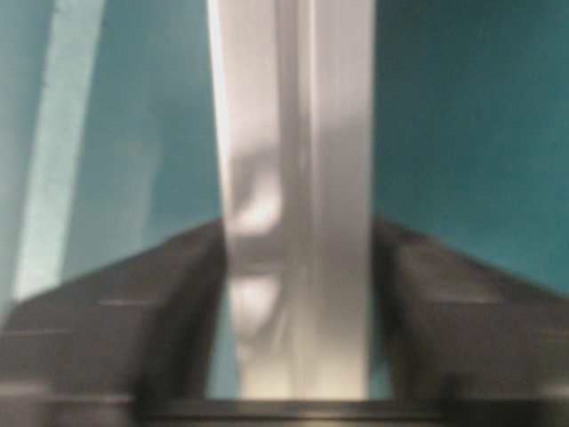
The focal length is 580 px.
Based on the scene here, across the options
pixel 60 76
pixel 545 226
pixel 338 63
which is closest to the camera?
pixel 338 63

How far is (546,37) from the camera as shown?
16.4 centimetres

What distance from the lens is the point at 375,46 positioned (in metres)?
0.161

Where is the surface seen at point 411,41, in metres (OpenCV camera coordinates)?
(0.036, -0.050, 0.161)

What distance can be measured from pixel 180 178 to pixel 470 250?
0.310 ft

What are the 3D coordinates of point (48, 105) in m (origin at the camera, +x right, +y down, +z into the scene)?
(-0.064, -0.032, 0.159)

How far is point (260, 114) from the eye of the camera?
4.58 inches

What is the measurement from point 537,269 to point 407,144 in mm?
63

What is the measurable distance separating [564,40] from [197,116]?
0.350 feet

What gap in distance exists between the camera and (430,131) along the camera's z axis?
17.0 cm

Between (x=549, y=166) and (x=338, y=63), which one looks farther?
(x=549, y=166)

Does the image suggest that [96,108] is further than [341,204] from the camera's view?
Yes

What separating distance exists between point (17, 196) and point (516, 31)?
0.150 metres

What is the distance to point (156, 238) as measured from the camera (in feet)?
0.574

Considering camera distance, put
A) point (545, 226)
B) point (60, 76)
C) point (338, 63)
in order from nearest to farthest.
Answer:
point (338, 63) < point (60, 76) < point (545, 226)

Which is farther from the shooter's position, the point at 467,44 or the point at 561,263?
the point at 561,263

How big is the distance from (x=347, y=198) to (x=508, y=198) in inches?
3.20

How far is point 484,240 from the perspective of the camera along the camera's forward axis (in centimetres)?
18.5

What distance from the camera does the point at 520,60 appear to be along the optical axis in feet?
0.542

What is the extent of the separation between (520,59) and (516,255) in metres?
0.062

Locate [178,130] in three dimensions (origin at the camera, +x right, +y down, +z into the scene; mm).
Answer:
(-29, -26, 164)

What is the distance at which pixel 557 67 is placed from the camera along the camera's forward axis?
16.7cm

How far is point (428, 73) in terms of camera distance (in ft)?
0.539
